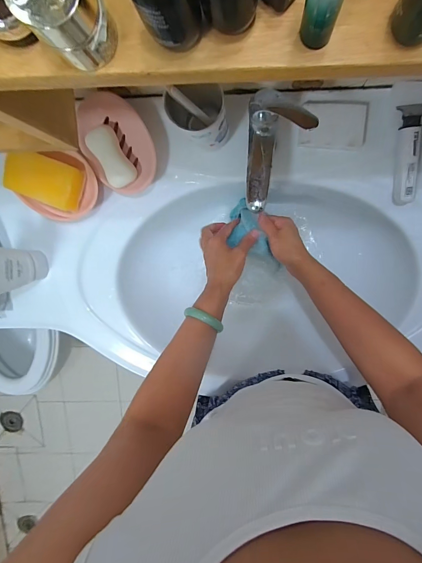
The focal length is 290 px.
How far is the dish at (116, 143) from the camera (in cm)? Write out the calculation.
Endpoints: (85, 96), (146, 188)
Physical size ≈ 17.6 cm
Apparent size = √((146 - 85)² + (188 - 96)²) = 110 px
Distance = focal length · physical size / apparent size = 290 · 17.6 / 110 = 46.4 cm
